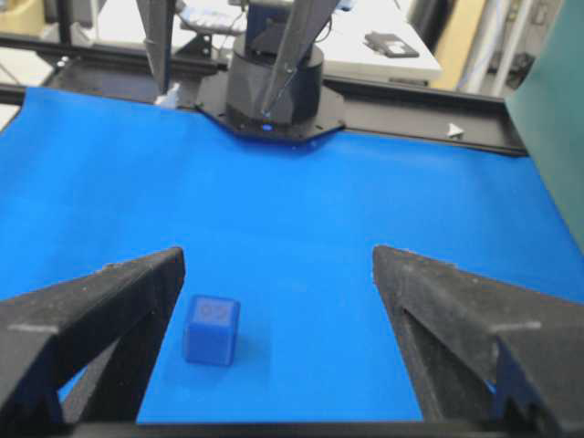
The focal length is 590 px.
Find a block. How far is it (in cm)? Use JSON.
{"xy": [211, 329], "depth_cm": 44.1}
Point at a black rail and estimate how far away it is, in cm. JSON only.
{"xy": [411, 99], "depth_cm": 91.8}
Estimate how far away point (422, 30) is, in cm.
245.6
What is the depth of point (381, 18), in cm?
136.3
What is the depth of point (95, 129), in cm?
71.6
